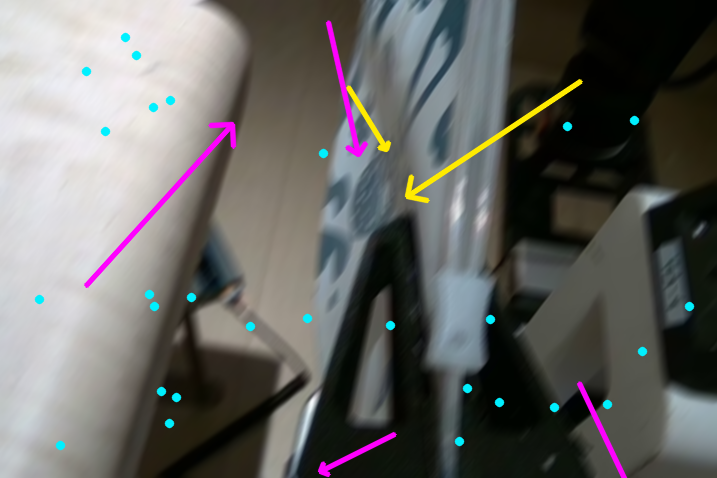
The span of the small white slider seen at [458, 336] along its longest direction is 0.6 inches.
